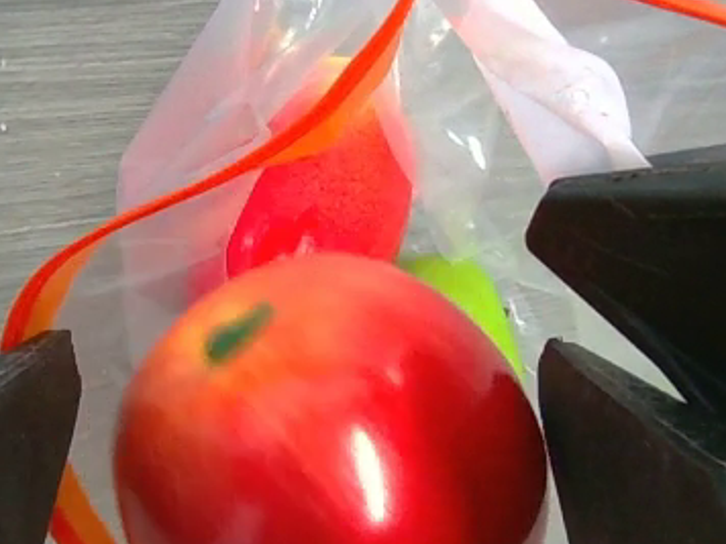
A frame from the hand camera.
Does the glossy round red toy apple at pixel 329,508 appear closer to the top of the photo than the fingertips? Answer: no
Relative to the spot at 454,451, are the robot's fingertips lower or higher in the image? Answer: higher
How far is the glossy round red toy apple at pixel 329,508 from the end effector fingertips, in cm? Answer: about 4.2 cm
